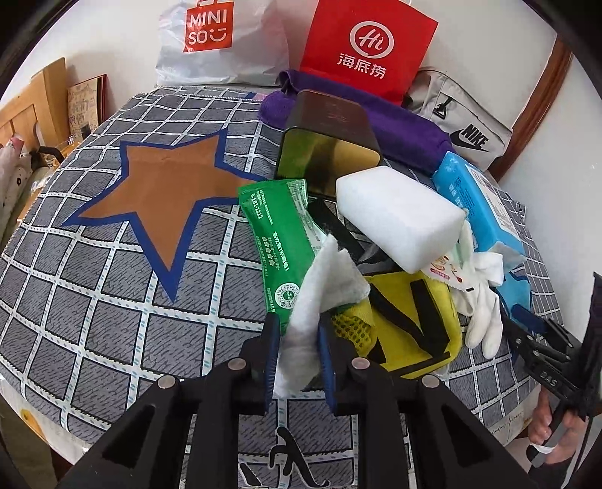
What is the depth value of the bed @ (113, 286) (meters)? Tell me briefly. The bed @ (113, 286) has a depth from the camera of 0.116 meters.
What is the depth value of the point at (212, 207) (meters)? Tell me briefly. The point at (212, 207) has a depth from the camera of 0.165 meters.
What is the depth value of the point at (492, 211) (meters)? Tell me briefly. The point at (492, 211) has a depth from the camera of 0.185 meters.
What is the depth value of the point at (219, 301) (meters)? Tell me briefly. The point at (219, 301) has a depth from the camera of 0.131 meters.
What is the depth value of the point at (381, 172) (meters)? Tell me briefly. The point at (381, 172) has a depth from the camera of 0.152 meters.
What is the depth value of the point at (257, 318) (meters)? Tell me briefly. The point at (257, 318) has a depth from the camera of 0.132 meters.
